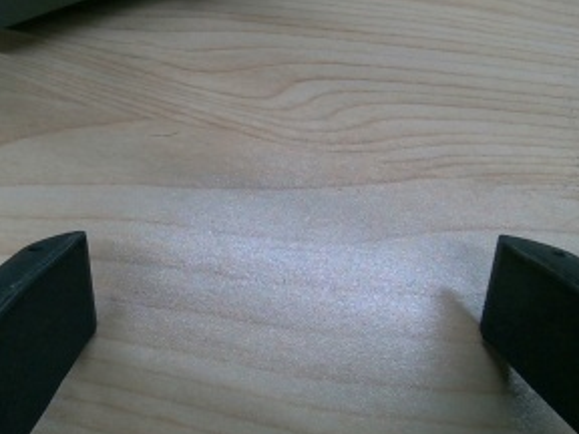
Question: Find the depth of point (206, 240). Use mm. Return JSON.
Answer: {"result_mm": 136}

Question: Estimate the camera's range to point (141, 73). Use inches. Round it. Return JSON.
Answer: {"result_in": 6}

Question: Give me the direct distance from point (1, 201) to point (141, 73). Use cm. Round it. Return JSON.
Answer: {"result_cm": 7}

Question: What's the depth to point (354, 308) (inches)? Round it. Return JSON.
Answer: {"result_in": 5}

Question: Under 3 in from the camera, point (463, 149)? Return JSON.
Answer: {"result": false}

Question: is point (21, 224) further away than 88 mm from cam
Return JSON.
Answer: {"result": true}

